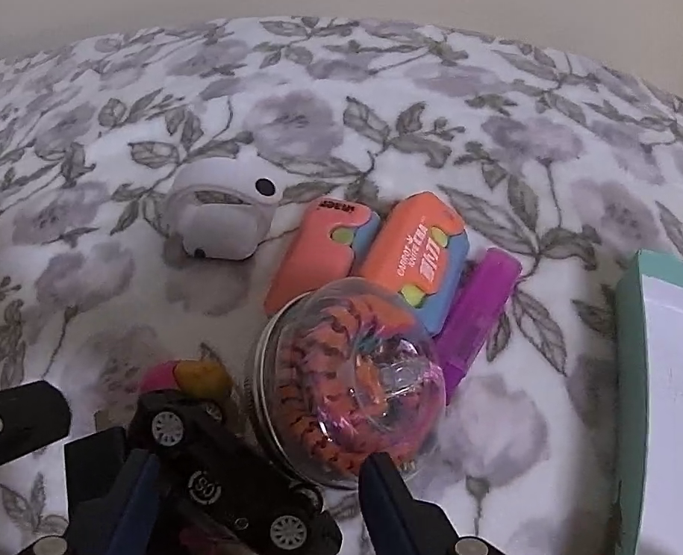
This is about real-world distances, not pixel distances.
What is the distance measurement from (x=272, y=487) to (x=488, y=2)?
0.422 meters

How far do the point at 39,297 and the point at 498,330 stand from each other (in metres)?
0.242

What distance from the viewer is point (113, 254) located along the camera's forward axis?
0.234m

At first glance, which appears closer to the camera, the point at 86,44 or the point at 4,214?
the point at 4,214

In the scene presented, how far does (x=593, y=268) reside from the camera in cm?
21.5

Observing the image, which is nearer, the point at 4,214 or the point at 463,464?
the point at 463,464

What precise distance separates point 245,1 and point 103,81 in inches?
6.58

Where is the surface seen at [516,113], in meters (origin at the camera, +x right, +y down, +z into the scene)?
(0.124, -0.115, 0.291)

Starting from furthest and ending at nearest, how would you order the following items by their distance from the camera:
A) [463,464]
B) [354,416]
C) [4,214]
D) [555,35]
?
[555,35], [4,214], [463,464], [354,416]

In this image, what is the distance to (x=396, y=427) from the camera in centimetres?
14.0

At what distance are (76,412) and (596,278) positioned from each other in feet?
0.866

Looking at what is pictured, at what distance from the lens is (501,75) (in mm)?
321

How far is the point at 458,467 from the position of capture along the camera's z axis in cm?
16.3

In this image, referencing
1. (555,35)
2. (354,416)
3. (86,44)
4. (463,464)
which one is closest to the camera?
(354,416)

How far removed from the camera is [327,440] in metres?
0.128

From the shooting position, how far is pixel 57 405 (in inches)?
4.31

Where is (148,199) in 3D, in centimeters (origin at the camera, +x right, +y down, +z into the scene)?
(-11.4, -4.9, 25.7)

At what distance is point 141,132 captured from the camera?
30.2 centimetres

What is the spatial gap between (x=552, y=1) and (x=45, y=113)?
47.7cm

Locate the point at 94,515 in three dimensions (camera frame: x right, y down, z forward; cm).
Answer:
(-4.8, 4.7, 7.3)

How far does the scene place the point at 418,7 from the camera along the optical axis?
377 millimetres

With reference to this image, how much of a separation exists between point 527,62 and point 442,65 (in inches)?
3.09

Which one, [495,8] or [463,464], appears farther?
[495,8]
